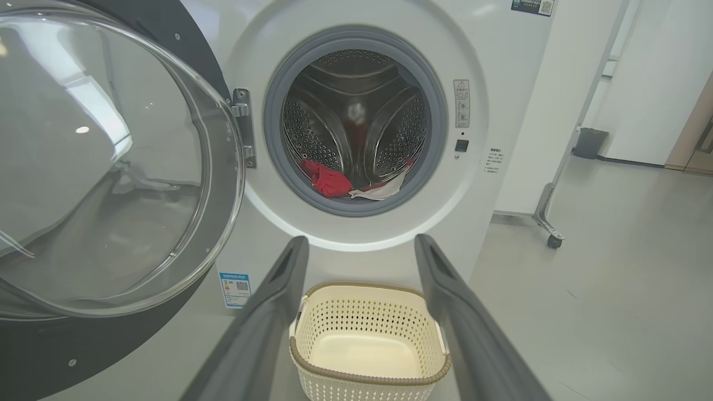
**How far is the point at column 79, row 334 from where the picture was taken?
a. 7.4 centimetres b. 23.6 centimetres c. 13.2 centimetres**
b

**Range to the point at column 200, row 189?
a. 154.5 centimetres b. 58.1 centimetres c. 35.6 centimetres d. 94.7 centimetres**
c

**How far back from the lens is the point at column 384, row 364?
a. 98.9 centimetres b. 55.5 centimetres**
b

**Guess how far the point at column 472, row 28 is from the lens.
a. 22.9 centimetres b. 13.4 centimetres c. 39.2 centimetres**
c

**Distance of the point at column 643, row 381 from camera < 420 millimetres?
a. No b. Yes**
a

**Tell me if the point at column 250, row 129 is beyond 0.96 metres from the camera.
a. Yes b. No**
b

